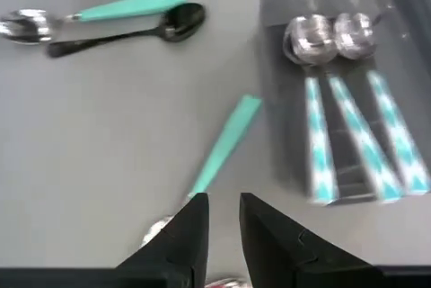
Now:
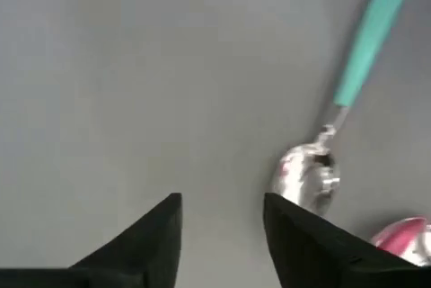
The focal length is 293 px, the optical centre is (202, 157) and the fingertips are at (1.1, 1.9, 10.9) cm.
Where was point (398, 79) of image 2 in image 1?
[237, 180]
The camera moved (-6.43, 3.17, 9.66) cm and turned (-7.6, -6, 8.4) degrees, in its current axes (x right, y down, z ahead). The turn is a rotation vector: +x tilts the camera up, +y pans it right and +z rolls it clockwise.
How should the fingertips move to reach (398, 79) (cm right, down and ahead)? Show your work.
Match in image 1: (237, 180)
Lens distortion: small
With the camera's turn undone = (237, 180) rotated by (7.6, 6, -8.4) degrees = (269, 134)
Parallax in x = 269 - 398 = -129 px
Pixels from centre = 269 - 202 = 67 px
Depth = (focal length * move right - pixels from centre * move ahead) / parallax = (293 * (-6.43) - 67 * 9.66) / (-129) = (-1883.99 - 647.22) / (-129) = -2531.21 / (-129) = 19.6 cm
Right of the camera ~ 13.3 cm
Down from the camera ~ -5.3 cm
From the fingertips = (right, down, depth) - fingertips = (13.3, -5.3, 19.6) - (1.1, 1.9, 10.9) = (12.2, -7.2, 8.7) cm
Between the fingers? no
